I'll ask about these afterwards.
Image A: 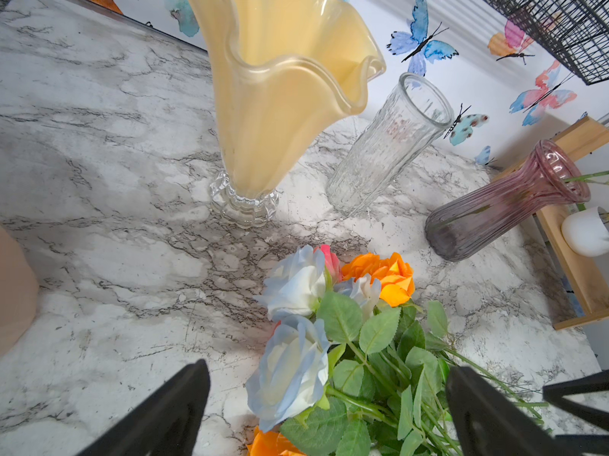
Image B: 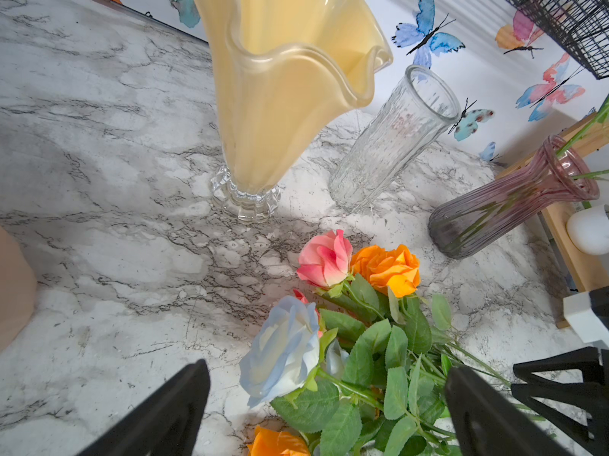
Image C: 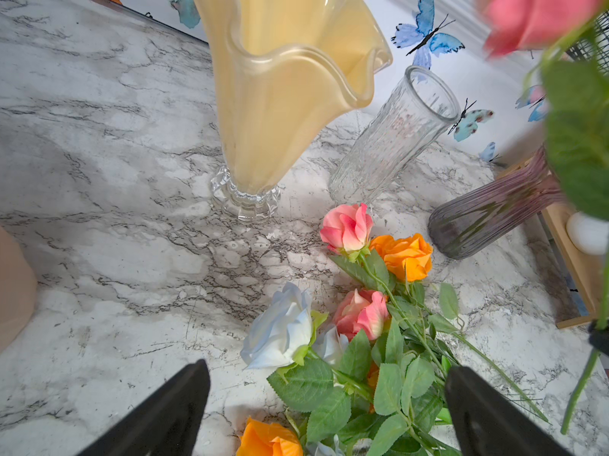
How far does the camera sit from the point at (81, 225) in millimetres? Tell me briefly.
276 millimeters, roughly.
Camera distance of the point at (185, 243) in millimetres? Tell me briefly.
About 300 millimeters.
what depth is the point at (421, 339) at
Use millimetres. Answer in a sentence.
I'd estimate 295 millimeters.
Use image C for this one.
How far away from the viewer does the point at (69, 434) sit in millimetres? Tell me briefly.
217 millimeters or so.
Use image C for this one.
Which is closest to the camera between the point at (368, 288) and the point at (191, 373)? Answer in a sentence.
That's the point at (191, 373).
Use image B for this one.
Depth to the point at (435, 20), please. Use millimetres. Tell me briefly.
426 millimeters from the camera.
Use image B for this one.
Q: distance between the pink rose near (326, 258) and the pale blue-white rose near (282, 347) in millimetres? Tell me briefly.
Best guess: 94 millimeters.
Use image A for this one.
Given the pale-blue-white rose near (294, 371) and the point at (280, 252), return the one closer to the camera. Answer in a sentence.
The pale-blue-white rose near (294, 371) is in front.
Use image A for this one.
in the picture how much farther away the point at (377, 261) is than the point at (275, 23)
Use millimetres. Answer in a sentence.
The point at (377, 261) sits 88 millimeters further back.
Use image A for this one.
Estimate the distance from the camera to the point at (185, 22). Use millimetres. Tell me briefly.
Approximately 449 millimeters.
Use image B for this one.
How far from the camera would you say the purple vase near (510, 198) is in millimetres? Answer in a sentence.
It's about 341 millimeters away.
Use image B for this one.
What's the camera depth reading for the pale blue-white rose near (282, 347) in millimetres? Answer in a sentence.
It's roughly 188 millimeters from the lens.
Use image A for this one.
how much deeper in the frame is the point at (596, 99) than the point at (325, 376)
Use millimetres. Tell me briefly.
356 millimeters more distance.
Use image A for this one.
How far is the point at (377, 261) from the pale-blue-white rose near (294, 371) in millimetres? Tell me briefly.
Close to 176 millimeters.
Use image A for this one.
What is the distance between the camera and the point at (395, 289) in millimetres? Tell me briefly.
Depth: 280 millimeters.
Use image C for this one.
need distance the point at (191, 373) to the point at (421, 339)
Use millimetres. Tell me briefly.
281 millimeters
